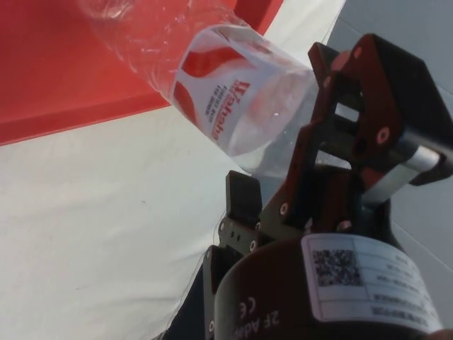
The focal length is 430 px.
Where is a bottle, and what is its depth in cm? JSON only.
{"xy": [235, 84], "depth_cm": 23.3}
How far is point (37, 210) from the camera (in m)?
0.419
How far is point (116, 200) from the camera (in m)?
0.513
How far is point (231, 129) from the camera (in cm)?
24.0
